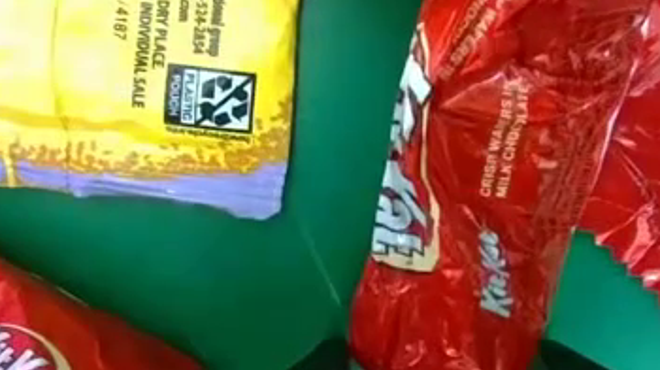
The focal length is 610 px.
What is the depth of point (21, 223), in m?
0.10
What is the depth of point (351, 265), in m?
0.10
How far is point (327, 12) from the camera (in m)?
0.09
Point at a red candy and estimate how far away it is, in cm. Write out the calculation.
Position in the image: (483, 201)
Edge pixels: (389, 150), (580, 215)
Size in pixels = sqrt((580 - 389)^2 + (215 - 150)^2) = 202 px
Real size: about 2.8 cm
Depth = focal length * real size / size in pixels = 610 * 2.8 / 202 = 8.5 cm
